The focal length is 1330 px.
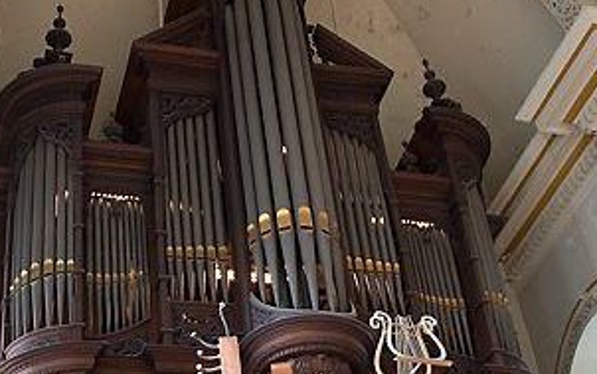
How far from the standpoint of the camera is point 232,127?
9576mm

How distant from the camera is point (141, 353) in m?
8.17

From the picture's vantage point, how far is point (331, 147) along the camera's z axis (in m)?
9.80

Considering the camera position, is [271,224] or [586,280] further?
[586,280]

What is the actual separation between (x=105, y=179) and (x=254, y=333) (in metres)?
1.95

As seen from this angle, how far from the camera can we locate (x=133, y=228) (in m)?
9.01

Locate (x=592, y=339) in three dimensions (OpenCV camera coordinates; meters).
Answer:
(2.40, 1.24, 10.88)

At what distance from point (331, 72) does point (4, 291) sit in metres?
3.13

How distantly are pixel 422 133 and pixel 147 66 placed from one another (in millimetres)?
2322

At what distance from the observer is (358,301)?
869 cm

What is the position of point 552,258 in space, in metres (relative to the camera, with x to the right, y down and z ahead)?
(2.12, 0.59, 11.13)

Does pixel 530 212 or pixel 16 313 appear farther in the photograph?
pixel 530 212

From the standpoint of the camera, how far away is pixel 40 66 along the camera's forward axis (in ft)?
31.9

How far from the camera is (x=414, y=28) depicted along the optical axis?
12139 mm

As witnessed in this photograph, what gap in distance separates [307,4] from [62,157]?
3.63 m

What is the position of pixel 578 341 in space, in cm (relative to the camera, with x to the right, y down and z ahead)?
(224, 123, 1066)

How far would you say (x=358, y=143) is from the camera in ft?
32.9

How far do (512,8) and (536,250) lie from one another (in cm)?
205

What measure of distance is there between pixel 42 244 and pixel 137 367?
3.70ft

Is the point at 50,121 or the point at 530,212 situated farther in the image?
the point at 530,212

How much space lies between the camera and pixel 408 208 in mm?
10145
